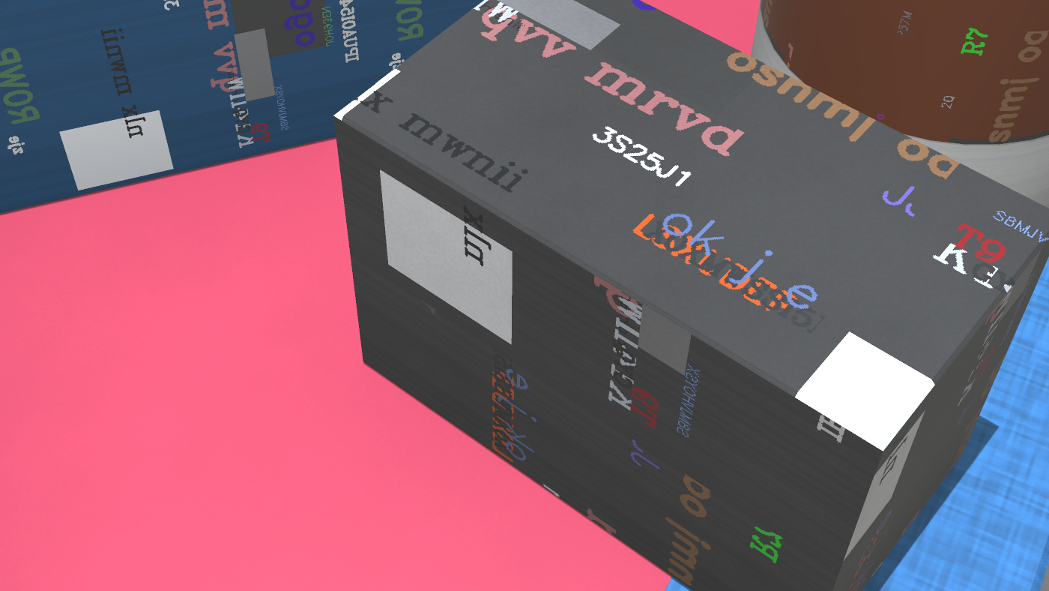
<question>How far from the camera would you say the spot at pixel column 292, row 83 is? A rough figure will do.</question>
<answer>36 centimetres.</answer>
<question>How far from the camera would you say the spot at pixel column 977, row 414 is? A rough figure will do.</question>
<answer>31 centimetres.</answer>
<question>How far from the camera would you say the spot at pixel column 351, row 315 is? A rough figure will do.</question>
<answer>34 centimetres.</answer>
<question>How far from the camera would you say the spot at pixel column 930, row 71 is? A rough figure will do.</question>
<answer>31 centimetres.</answer>
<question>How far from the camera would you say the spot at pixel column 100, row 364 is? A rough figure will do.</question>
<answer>33 centimetres.</answer>
